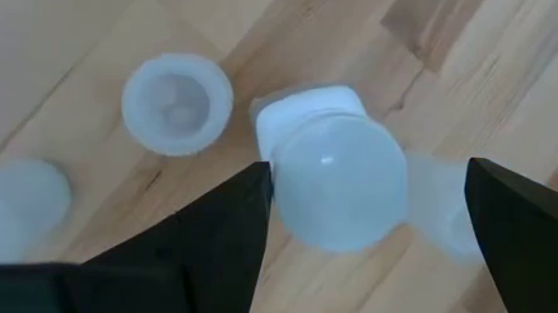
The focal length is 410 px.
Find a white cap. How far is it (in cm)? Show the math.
Position in the image: (178, 94)
Opposite edges: (122, 104), (232, 104)
Size in pixels = 232 - 122 = 110 px
True size ≈ 3.2 cm
Depth = focal length × true size / size in pixels = 410 × 3.2 / 110 = 11.9 cm
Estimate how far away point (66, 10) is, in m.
0.168
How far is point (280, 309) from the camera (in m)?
0.199
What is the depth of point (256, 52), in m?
0.187
